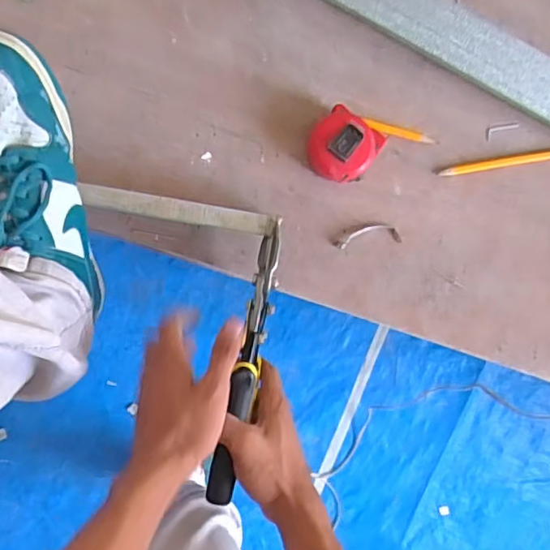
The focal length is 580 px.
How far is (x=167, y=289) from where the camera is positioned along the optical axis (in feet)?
4.219

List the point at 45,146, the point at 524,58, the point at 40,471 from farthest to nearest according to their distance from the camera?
the point at 40,471 > the point at 524,58 > the point at 45,146

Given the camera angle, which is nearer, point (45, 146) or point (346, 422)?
point (45, 146)

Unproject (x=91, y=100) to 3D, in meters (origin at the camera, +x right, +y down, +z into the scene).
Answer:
(-0.176, -0.166, 0.553)

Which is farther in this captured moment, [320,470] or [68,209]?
[320,470]

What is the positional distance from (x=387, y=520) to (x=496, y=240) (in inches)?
38.11

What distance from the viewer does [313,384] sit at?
133.2 cm

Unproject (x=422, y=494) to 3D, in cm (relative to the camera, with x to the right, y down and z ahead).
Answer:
(34.5, 51.5, 135.9)

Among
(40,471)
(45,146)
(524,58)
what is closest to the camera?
(45,146)

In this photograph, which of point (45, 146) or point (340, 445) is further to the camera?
point (340, 445)

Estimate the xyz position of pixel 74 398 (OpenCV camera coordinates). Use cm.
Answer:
(-45.7, 28.2, 131.9)

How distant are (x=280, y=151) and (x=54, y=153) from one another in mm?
217

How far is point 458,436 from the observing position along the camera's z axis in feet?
4.497

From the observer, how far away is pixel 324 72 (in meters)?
0.580

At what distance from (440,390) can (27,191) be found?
3.735 ft

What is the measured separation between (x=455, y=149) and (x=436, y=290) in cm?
14.4

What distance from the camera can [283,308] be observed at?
4.280 ft

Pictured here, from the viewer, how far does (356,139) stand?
21.33 inches

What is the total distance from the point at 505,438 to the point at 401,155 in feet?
3.398

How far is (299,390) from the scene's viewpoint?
4.348 ft

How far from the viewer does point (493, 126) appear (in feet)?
1.951

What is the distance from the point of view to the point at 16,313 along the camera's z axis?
0.380m

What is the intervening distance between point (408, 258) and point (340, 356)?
2.568 feet
